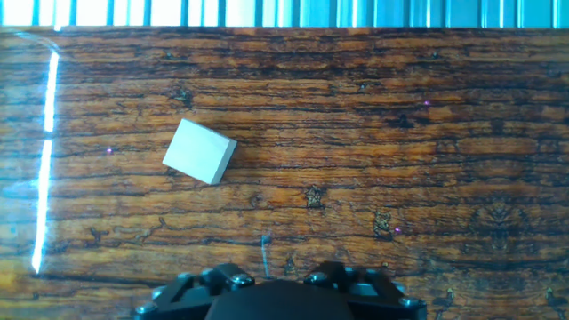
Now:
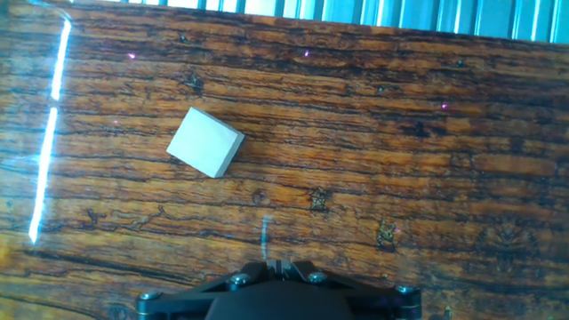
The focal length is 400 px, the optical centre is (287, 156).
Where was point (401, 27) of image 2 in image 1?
[376, 26]
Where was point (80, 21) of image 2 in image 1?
[68, 48]
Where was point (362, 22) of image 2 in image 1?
[338, 25]
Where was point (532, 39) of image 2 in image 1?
[501, 26]
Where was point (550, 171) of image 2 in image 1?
[532, 148]
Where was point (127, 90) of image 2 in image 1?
[119, 109]
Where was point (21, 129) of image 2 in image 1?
[19, 156]
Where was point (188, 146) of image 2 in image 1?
[183, 157]
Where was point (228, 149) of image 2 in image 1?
[222, 156]
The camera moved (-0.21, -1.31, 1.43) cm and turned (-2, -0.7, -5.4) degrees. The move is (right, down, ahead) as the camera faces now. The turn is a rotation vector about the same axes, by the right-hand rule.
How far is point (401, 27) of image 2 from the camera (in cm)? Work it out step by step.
Same point in image 1: (376, 26)
Lens distortion: small
Corrected for the turn = (376, 26) rotated by (2, 0.7, 5.4) degrees = (395, 19)
Disparity in y = 19 - 27 = -8 px, too small to triangulate
Estimated depth ≈ 41.6 cm
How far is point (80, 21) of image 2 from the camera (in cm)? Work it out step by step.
Same point in image 1: (68, 48)
Lens distortion: small
Corrected for the turn = (68, 48) rotated by (2, 0.7, 5.4) degrees = (84, 14)
Disparity in y = 14 - 21 = -7 px, too small to triangulate
Estimated depth ≈ 41.8 cm
